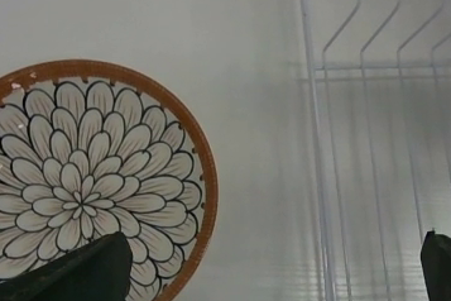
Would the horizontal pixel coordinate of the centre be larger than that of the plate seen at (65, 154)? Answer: yes
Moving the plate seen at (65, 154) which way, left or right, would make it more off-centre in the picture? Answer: left
